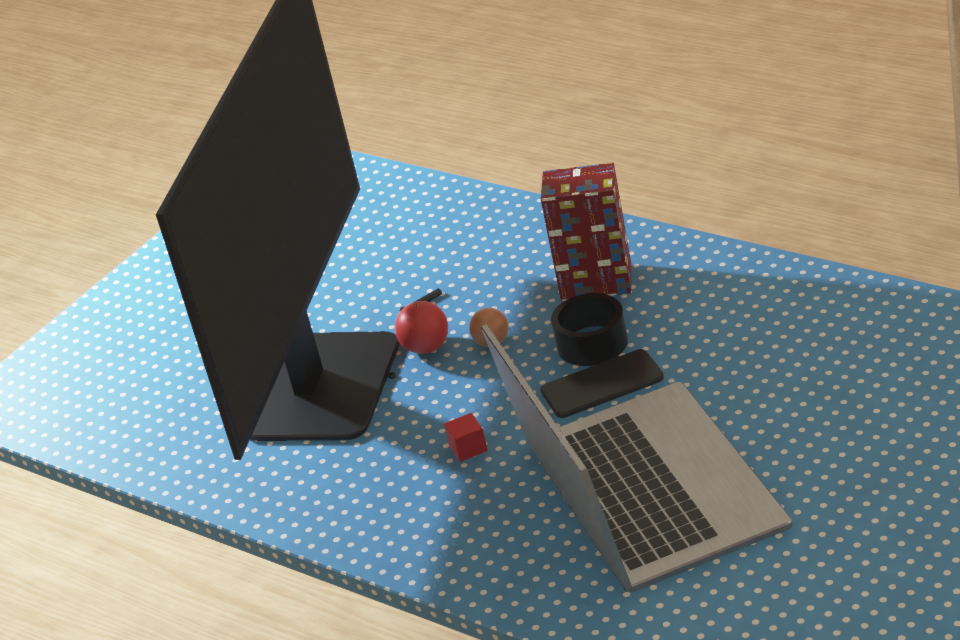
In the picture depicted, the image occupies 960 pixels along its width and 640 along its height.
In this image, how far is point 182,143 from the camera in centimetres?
487.6

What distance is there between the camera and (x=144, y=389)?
300.0cm

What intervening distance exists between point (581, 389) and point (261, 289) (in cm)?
42.8

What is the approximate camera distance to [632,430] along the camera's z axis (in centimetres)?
272.0

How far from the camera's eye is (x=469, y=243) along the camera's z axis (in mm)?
3141

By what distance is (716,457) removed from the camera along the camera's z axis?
2651 millimetres

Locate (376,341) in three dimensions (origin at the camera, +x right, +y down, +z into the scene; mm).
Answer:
(-139, 29, 2973)

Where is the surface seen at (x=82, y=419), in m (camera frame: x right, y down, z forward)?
(-0.533, 0.133, 2.970)

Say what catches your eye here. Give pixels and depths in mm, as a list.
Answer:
- laptop (648, 479): 2641 mm
- phone (601, 383): 2813 mm

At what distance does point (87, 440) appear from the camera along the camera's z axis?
293.0cm

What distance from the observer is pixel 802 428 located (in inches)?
105.64

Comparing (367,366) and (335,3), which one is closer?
(367,366)

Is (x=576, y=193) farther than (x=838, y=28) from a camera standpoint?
No

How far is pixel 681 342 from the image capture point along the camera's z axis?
2865 millimetres

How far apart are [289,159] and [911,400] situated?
83.2 centimetres

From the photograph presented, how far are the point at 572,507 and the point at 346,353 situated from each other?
19.13 inches

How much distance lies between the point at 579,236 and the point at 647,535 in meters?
0.513

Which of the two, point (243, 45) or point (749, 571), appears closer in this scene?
point (749, 571)
